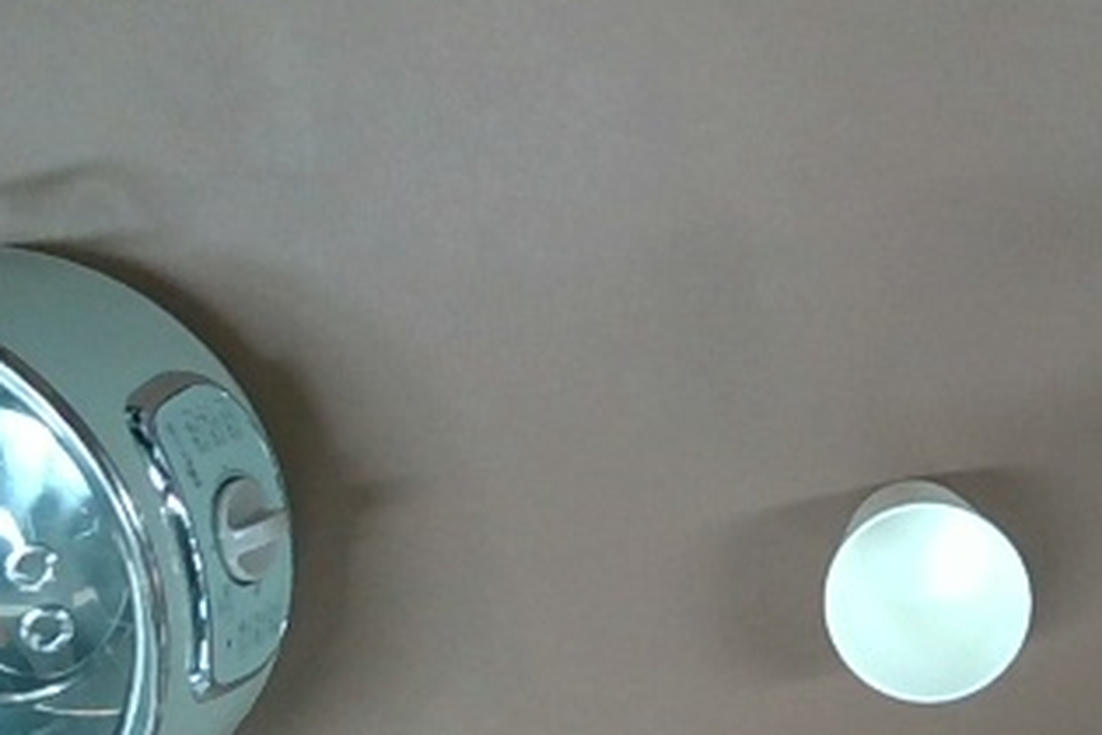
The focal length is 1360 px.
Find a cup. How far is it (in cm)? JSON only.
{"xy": [925, 579], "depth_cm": 50.4}
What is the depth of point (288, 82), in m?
0.568
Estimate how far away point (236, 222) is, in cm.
57.9
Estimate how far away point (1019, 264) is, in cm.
56.8
